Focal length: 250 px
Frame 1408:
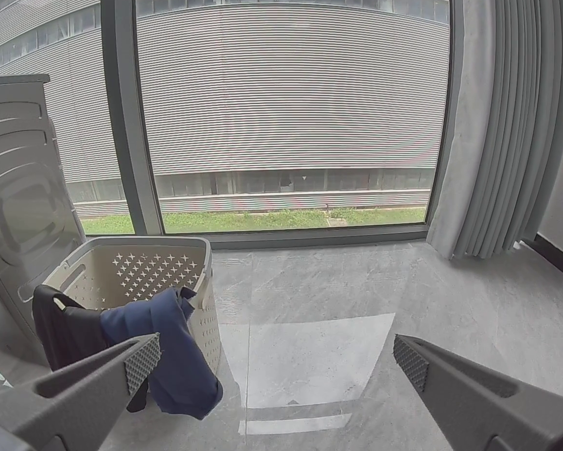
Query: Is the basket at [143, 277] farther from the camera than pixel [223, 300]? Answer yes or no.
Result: no
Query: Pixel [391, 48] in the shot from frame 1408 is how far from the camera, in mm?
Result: 901 millimetres
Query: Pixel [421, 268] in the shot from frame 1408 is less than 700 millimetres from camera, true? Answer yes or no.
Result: no
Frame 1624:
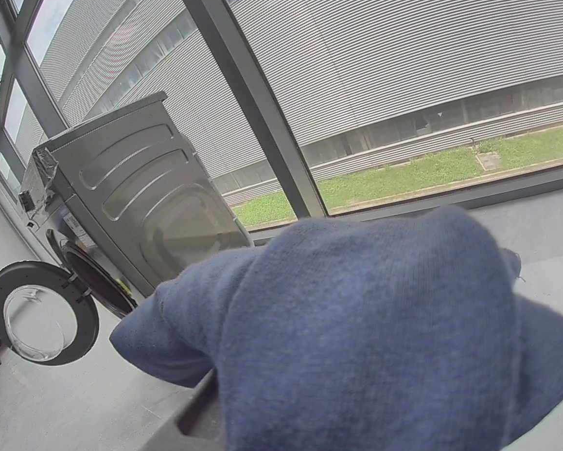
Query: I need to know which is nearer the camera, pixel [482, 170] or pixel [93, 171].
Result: pixel [93, 171]
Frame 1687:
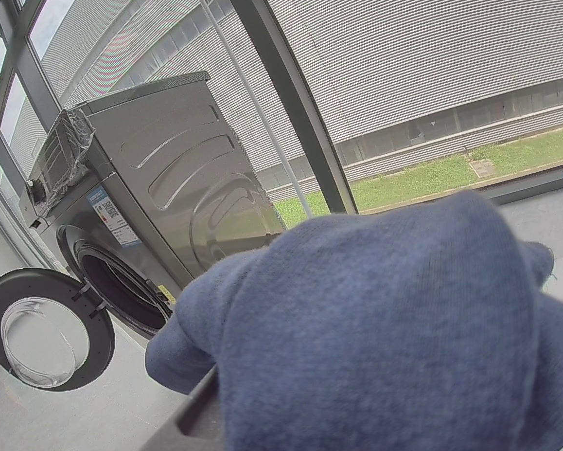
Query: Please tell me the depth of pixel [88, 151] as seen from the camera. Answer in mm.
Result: 299 millimetres
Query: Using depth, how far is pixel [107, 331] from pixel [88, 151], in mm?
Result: 653 millimetres
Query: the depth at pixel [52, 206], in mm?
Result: 414 millimetres
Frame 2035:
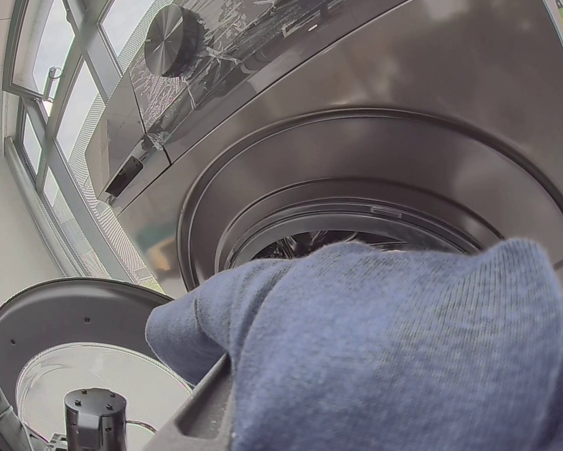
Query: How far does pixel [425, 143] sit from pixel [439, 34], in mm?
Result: 65 millimetres
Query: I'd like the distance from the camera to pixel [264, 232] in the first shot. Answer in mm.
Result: 1261 millimetres
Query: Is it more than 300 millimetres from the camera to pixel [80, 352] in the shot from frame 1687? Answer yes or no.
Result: yes
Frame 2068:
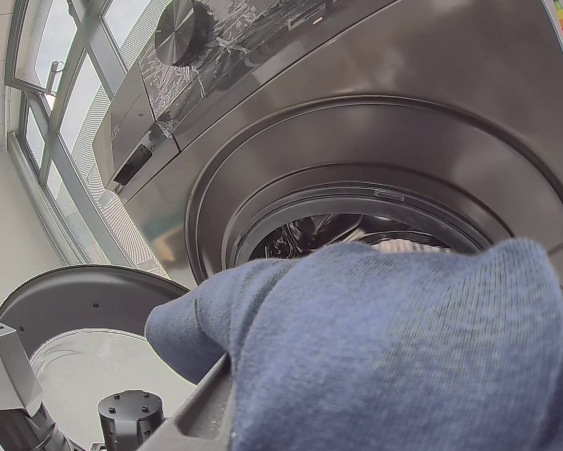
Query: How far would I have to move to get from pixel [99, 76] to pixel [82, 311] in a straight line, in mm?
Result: 1504 millimetres
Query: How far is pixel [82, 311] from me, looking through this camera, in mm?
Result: 271 millimetres
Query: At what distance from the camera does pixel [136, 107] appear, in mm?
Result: 237 millimetres
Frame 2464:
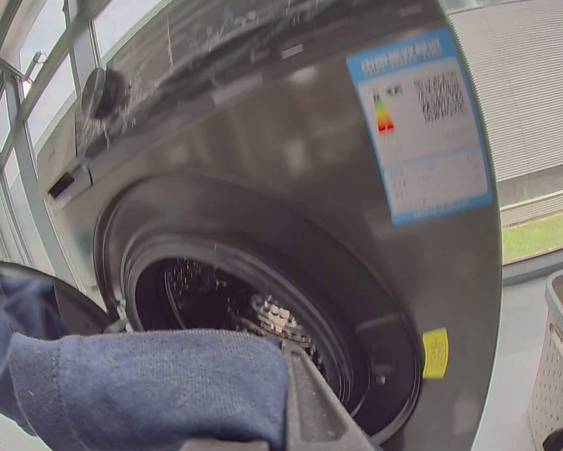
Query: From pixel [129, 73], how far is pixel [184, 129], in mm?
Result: 89 millimetres
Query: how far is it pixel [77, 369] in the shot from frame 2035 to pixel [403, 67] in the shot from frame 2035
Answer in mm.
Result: 458 millimetres
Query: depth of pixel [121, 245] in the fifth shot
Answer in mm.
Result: 2289 millimetres
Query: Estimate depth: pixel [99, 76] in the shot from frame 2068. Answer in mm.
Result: 1103 millimetres
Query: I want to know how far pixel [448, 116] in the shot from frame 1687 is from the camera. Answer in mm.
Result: 799 millimetres
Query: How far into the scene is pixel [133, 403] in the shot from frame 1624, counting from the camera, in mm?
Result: 801 millimetres
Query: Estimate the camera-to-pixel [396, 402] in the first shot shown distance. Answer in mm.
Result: 555 millimetres
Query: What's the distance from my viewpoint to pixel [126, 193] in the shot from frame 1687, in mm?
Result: 348 millimetres
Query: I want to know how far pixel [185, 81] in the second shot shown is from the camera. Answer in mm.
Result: 948 millimetres
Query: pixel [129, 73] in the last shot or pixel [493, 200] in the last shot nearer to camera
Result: pixel [493, 200] in the last shot
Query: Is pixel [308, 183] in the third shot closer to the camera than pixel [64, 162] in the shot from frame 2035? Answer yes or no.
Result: yes
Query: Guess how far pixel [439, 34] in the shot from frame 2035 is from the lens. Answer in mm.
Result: 101 millimetres
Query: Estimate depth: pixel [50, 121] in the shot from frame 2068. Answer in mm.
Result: 1883 millimetres
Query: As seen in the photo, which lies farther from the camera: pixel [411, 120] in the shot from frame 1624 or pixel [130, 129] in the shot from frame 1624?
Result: pixel [411, 120] in the shot from frame 1624
